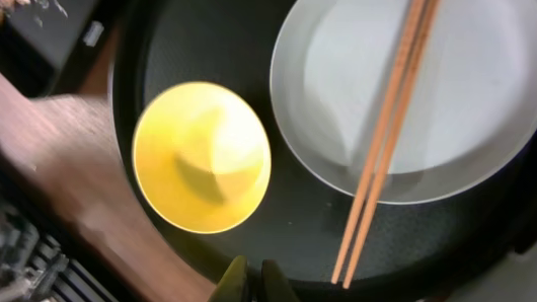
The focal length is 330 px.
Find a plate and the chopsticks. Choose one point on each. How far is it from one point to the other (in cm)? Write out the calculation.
Plate: pixel (467, 83), depth ≈ 23.6 cm
Chopsticks: pixel (392, 124), depth ≈ 23.9 cm
Gap in the image plane ≈ 6.1 cm
Depth gap = 23.9 - 23.6 = 0.3 cm
Total distance = sqrt(gap in the image plane^2 + depth gap^2) = sqrt(6.1^2 + 0.3^2) = 6.1 cm
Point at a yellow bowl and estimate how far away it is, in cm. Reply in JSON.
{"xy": [201, 156], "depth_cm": 31.1}
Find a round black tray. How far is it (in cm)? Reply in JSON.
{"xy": [306, 237], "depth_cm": 28.8}
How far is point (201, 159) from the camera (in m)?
0.311
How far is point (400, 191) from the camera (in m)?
0.249
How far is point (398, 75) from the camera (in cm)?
23.9
